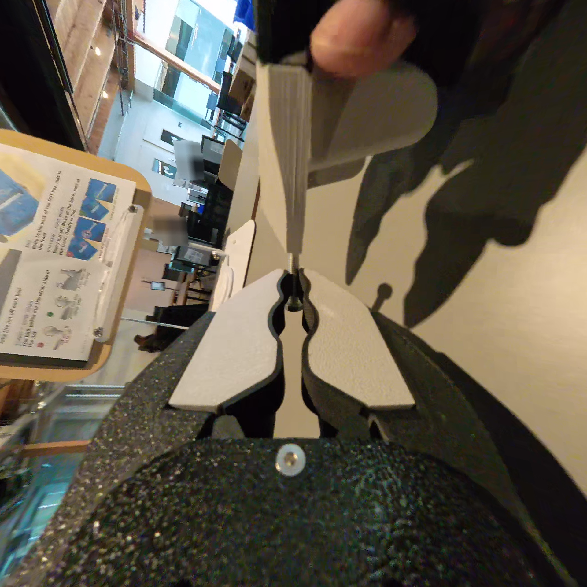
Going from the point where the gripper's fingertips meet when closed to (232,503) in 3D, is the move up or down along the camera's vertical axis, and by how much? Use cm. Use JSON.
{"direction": "down", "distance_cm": 4.7}

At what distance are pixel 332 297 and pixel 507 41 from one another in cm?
14.6

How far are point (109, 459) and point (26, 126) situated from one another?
465.4 cm

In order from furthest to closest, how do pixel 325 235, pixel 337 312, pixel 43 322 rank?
pixel 43 322, pixel 325 235, pixel 337 312

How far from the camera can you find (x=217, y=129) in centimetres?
495.6

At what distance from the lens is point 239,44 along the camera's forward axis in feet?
13.27

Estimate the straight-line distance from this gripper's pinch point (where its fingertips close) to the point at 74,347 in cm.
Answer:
38.2

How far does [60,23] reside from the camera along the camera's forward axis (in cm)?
369.9

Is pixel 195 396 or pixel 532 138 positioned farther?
pixel 532 138

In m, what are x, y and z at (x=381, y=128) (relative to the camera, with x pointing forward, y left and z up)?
(0.080, -0.029, 0.053)

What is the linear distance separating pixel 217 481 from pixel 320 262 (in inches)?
6.95

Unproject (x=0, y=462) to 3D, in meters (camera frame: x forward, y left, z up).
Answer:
(3.895, 4.629, -2.666)

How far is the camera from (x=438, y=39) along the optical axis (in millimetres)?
74

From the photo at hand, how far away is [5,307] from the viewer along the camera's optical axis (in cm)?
32.8

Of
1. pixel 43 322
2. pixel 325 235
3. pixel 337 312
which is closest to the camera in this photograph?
pixel 337 312

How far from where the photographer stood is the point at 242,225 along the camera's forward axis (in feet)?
1.41

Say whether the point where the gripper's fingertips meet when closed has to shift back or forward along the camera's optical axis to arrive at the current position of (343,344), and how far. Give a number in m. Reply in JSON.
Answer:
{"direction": "back", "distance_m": 0.061}

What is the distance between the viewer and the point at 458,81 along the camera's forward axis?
0.441ft

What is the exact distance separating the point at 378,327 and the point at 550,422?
2.38 inches

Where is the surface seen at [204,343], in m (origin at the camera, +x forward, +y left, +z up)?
(0.082, 0.030, -0.017)

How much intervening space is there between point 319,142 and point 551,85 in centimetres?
10.4

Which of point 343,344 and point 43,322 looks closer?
point 343,344

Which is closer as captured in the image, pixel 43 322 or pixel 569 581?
pixel 569 581

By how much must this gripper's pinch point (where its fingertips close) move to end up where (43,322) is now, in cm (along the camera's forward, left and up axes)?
(19.6, 34.5, -5.0)

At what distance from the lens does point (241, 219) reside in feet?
1.49

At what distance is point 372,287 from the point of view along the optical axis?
154 millimetres

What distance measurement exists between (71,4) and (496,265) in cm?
703.7
